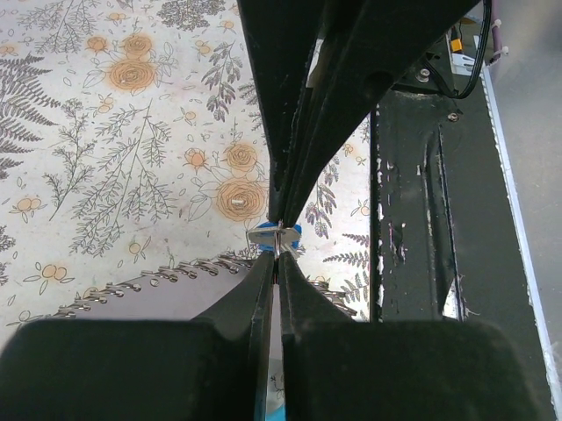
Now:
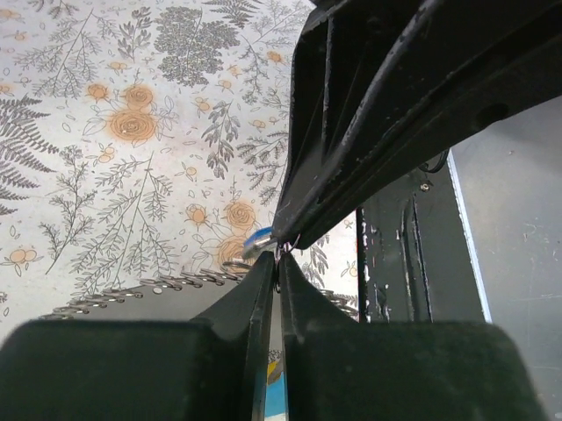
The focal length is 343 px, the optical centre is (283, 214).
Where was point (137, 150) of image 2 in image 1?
[136, 98]
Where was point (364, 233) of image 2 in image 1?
[379, 170]
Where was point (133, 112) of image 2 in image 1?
[132, 61]
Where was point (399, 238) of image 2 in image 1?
[420, 173]
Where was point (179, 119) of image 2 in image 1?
[178, 65]
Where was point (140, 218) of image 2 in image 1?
[139, 165]
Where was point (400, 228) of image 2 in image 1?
[422, 163]
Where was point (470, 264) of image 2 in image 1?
[506, 199]
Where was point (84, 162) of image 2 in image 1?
[85, 114]
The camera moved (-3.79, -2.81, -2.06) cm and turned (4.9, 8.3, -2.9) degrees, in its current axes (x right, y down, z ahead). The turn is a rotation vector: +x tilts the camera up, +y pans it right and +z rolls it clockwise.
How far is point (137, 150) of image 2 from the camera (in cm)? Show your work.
Same point in image 1: (136, 98)
Lens distortion: small
Without the rotation = (136, 98) rotated by (-4.9, -8.3, 2.9) degrees = (84, 114)
Disparity in x = 84 - 137 = -53 px
Pixels from centre = 84 - 283 = -199 px
Depth = (focal length * move right - pixels from centre * move ahead) / disparity = (343 * (-3.79) - (-199) * (-2.06)) / (-53) = (-1299.97 - 409.94) / (-53) = -1709.91 / (-53) = 32.3 cm
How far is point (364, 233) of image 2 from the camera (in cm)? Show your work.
Same point in image 1: (379, 170)
Lens distortion: small
Without the rotation = (379, 170) rotated by (-4.9, -8.3, 2.9) degrees = (328, 204)
Disparity in x = 328 - 364 = -36 px
Pixels from centre = 328 - 283 = 45 px
Depth = (focal length * move right - pixels from centre * move ahead) / disparity = (343 * (-3.79) - 45 * (-2.06)) / (-36) = (-1299.97 - (-92.7)) / (-36) = -1207.27 / (-36) = 33.5 cm
